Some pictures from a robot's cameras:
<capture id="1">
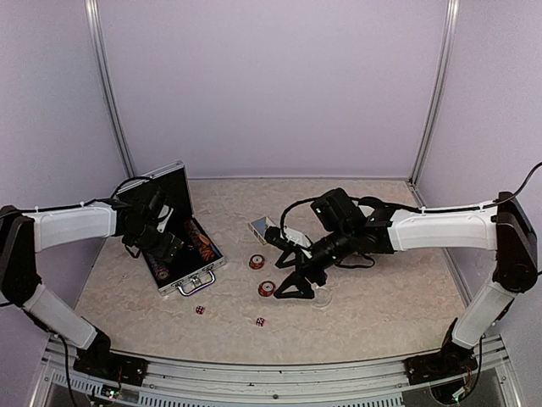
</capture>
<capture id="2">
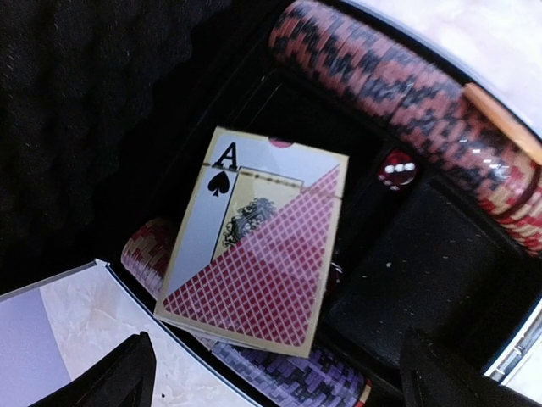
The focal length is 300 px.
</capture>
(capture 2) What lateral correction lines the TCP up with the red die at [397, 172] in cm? right by 5.9 cm
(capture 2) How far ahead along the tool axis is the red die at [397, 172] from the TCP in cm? ~6.3 cm
